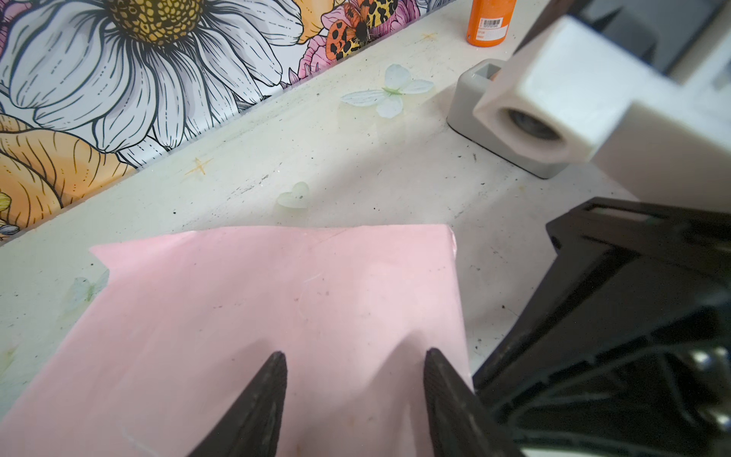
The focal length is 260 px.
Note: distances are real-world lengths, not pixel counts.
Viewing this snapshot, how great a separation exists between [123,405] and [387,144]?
26.5cm

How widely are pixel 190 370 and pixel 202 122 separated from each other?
0.35 m

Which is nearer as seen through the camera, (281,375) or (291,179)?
(281,375)

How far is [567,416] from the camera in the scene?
0.310 ft

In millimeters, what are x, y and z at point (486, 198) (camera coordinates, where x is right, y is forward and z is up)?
(116, 228, 18)

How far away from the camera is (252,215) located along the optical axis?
25.4 cm

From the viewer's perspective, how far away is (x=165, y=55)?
0.983 feet

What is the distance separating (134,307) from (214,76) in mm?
315

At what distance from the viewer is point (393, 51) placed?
1.292ft

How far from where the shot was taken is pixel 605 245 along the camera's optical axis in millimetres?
95

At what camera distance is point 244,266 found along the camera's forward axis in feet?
0.43

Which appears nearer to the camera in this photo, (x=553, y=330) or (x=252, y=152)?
(x=553, y=330)

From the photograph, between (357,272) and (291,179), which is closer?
(357,272)

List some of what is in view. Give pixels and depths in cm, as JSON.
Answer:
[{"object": "pale pink creased paper sheet", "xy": [276, 296], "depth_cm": 11.9}]

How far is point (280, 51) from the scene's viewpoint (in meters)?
0.37

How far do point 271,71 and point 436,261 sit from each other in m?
0.38

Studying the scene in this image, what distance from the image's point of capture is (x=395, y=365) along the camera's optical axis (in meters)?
0.10

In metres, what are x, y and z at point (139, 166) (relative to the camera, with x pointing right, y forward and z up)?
(-0.294, 0.349, 0.068)
